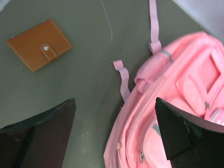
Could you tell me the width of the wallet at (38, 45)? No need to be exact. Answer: 10 cm
